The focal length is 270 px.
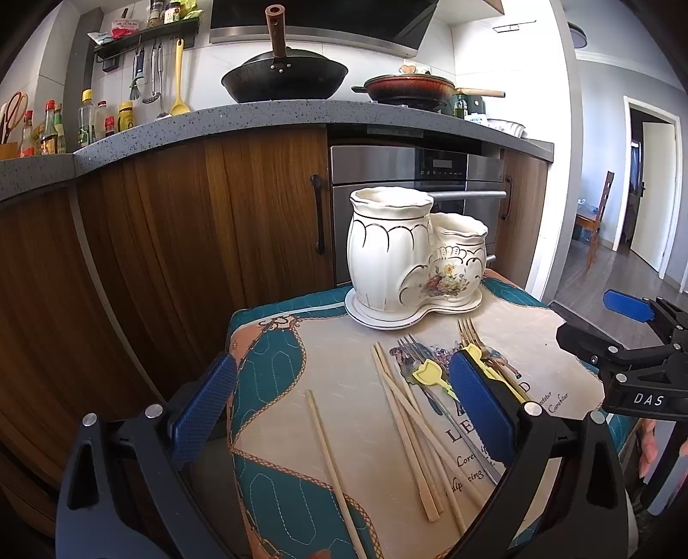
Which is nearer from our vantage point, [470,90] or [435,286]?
[435,286]

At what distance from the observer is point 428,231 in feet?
0.809

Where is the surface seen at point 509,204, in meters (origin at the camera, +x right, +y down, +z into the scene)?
(0.585, -0.269, 0.753)

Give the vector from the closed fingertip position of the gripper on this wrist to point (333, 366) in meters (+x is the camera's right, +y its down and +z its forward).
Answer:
(-0.007, 0.050, 0.126)

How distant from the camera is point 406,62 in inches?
35.58

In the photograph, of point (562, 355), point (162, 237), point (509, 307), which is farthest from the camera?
point (162, 237)

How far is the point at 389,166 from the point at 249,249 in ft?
1.051

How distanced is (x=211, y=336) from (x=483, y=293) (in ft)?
1.640

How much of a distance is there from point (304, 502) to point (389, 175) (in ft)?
1.784

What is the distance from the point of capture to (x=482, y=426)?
73 mm

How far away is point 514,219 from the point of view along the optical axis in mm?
801

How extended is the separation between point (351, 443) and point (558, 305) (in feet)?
5.171

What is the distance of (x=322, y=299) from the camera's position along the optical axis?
361mm

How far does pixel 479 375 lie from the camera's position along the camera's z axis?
8.5 cm

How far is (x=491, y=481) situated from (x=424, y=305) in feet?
0.701

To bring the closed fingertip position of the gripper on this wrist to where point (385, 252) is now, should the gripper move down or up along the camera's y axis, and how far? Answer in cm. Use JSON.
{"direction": "up", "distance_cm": 6.2}

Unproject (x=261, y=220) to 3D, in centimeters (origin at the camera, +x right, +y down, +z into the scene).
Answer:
(-13.7, -10.7, 43.7)

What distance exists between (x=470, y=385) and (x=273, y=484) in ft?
0.514

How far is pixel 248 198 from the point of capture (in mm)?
410

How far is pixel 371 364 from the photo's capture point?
259mm

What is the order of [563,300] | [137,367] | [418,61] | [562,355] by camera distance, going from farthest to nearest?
[563,300] > [418,61] > [137,367] > [562,355]

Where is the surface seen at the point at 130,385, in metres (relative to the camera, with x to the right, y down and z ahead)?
(-0.404, 0.199, 0.361)

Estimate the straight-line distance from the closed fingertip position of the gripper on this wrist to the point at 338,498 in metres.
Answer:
0.115

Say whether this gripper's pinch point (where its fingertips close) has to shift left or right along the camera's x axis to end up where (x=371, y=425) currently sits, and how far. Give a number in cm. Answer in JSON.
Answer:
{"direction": "right", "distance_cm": 2.6}

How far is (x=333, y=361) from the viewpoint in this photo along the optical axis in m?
0.263

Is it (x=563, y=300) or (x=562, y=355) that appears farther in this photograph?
(x=563, y=300)

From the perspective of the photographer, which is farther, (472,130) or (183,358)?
(472,130)
